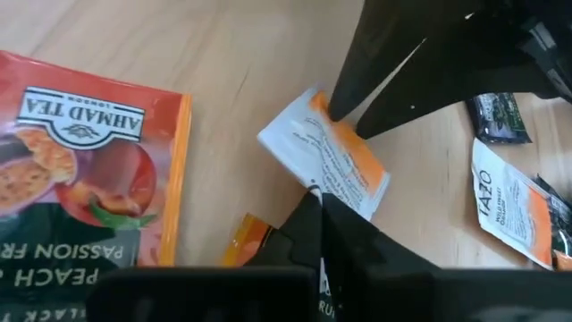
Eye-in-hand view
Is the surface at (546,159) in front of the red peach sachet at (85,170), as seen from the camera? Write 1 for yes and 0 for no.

0

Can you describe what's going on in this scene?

A black gripper is reaching over a light wooden surface with several sachets scattered on it. One of its fingers is at a white and orange packet, with a red Ahmad Tea packet on the left and a Tazo packet on the right.

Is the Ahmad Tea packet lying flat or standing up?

Lying flat

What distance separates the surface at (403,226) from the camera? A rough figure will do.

0.16 meters

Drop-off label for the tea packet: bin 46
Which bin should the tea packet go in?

Bin 46

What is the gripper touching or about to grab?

Its fingertips are at a small white and orange printed sachet.

